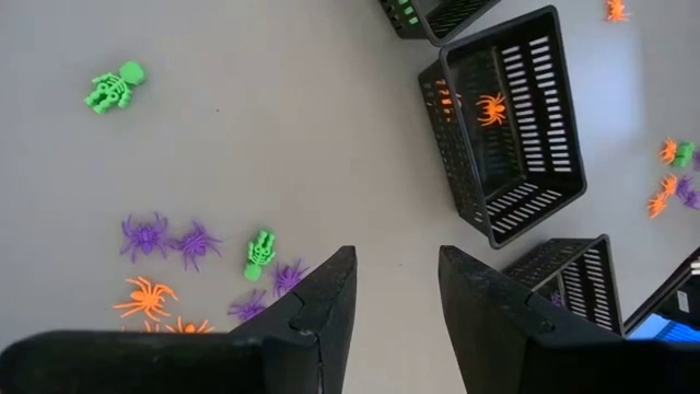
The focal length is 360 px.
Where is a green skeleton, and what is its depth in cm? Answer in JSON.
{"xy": [111, 93], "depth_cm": 19.8}
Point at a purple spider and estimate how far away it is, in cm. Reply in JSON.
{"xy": [144, 236], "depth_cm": 22.4}
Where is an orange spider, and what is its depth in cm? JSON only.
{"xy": [149, 300], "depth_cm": 23.0}
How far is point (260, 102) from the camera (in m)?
0.239
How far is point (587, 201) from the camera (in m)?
0.391
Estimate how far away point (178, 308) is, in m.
0.238
